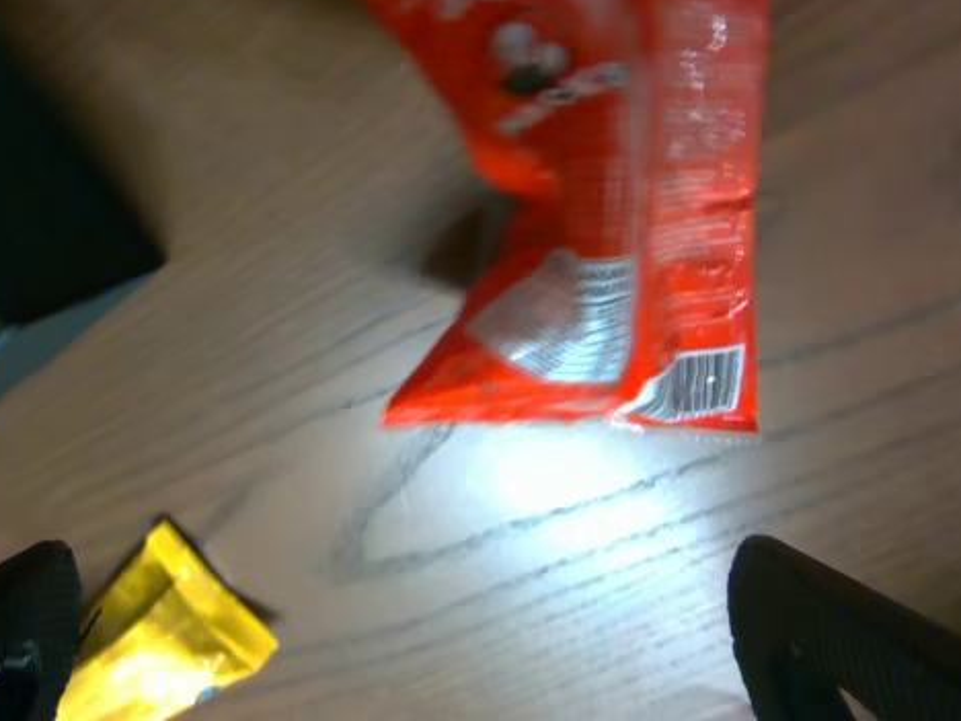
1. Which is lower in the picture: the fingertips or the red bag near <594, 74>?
In the picture, the fingertips appear lower than the red bag near <594, 74>.
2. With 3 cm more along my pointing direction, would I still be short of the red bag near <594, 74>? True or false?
True.
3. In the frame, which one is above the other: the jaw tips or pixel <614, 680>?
The jaw tips appear above pixel <614, 680> in the frame.
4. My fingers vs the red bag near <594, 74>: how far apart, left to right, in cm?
Best guess: 4.2 cm right.
